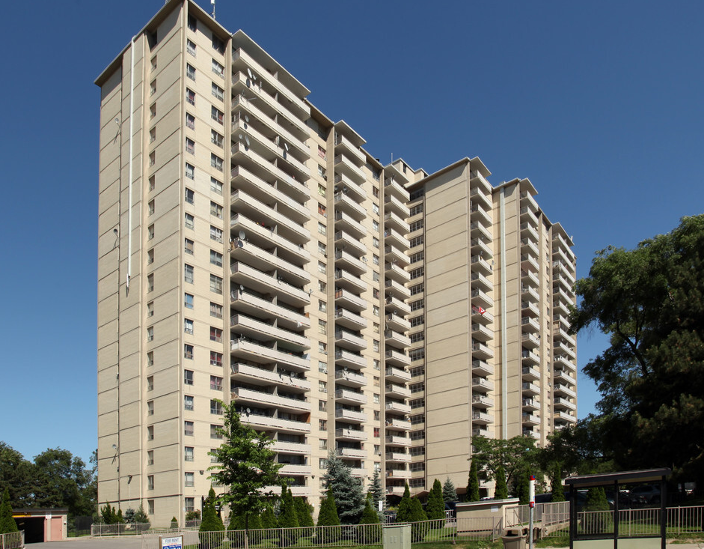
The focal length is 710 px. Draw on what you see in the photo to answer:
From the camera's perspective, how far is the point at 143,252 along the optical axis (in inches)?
2481

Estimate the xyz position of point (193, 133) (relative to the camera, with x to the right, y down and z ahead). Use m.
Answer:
(-14.28, -12.65, 63.24)

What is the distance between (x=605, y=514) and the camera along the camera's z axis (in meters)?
24.8

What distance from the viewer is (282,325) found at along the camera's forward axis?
232 feet

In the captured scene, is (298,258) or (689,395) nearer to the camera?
(689,395)

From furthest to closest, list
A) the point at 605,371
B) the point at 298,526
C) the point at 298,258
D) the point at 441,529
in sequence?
the point at 298,258 → the point at 605,371 → the point at 298,526 → the point at 441,529

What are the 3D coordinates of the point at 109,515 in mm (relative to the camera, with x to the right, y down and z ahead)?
(-19921, 19771, 58226)

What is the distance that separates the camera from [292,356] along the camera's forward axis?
6968 centimetres

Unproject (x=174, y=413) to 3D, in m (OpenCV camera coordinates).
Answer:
(-14.29, 11.19, 57.04)

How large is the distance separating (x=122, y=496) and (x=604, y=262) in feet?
142

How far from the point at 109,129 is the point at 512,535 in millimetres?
59974

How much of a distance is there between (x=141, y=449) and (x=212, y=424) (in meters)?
6.30

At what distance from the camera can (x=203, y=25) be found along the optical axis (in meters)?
66.9

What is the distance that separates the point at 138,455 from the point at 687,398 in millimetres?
42969

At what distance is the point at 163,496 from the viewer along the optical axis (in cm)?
5663

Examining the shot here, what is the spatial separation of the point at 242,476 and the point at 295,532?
15.1ft

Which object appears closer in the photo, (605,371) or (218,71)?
(605,371)

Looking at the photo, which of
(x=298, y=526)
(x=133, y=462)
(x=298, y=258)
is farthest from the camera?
(x=298, y=258)

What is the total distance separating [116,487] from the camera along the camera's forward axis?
2425 inches

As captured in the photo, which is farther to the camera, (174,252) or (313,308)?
(313,308)

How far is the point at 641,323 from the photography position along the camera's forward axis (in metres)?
47.7

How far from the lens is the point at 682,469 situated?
117 ft

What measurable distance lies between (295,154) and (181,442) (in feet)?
111
